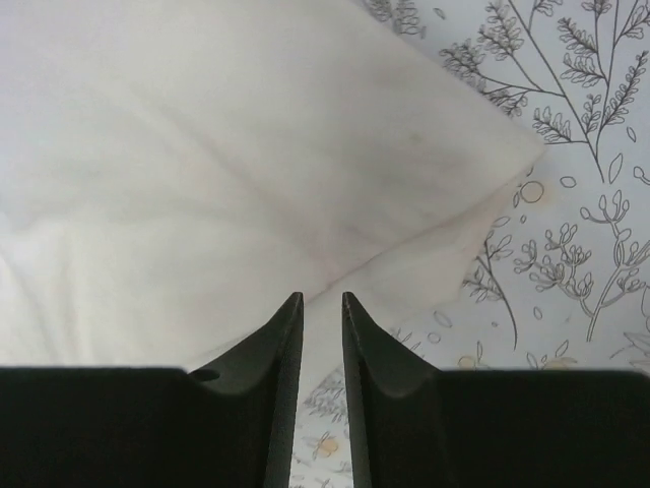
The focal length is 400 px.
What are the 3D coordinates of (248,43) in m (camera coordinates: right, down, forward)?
(-0.030, -0.079, 0.153)

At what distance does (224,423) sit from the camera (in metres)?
0.046

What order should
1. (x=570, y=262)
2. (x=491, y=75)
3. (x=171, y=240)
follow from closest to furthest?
(x=491, y=75)
(x=570, y=262)
(x=171, y=240)

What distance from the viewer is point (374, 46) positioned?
147 mm

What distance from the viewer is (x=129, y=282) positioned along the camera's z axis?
0.206m

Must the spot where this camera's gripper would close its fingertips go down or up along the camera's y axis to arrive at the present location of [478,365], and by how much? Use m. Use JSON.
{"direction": "down", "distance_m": 0.039}

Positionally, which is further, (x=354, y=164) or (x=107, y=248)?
(x=107, y=248)

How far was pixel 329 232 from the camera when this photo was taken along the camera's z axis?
0.180 metres

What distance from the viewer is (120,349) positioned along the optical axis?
22.6cm

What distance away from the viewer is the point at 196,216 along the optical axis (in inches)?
7.31

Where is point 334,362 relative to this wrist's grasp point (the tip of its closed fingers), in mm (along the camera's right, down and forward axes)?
(6, 41, 61)

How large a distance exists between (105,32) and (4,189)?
0.097m

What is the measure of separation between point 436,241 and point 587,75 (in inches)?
3.23

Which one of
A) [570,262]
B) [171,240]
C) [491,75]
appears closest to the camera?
[491,75]

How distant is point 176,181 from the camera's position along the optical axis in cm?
18.0

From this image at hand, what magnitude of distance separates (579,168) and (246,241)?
144 mm

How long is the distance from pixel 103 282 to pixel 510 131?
206 millimetres

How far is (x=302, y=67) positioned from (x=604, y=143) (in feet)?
0.393

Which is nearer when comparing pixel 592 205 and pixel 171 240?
pixel 592 205

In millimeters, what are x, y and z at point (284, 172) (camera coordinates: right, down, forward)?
(-17, -33, 172)

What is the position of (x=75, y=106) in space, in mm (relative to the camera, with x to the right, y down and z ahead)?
(-108, -62, 171)

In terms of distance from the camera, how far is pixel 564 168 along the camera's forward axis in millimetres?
156

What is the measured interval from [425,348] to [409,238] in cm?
6.0

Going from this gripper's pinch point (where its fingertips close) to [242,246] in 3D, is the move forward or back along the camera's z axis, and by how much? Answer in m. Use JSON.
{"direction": "forward", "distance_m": 0.040}

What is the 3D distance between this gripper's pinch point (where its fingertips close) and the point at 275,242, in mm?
48

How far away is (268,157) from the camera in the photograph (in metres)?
0.170

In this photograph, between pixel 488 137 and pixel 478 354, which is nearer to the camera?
pixel 488 137
